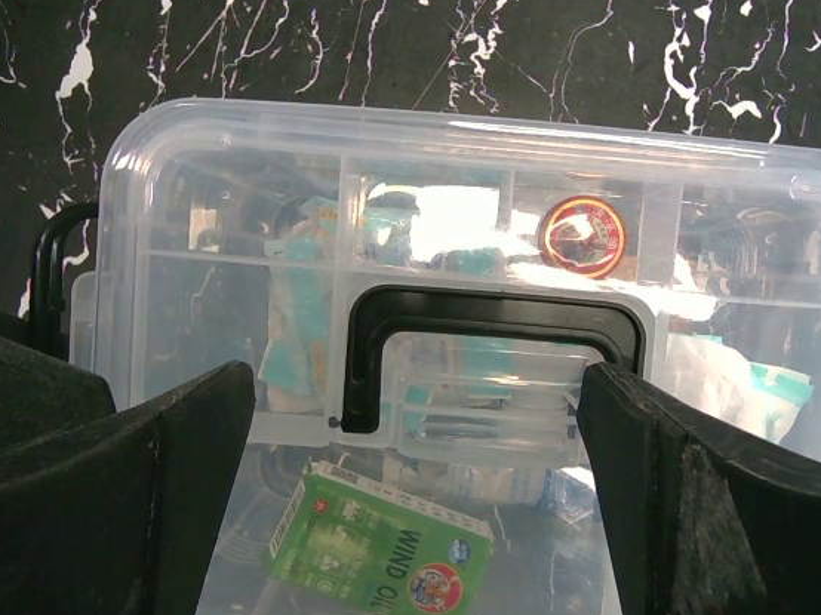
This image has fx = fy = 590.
The distance of the green packet at (x=356, y=540) from the dark handle at (x=386, y=310) is about 2.6 inches.
Measured along its longest side, the green packet at (x=356, y=540) is about 2.3 inches.
Seen from the camera, the dark handle at (x=386, y=310) lies at a depth of 6.0 inches.
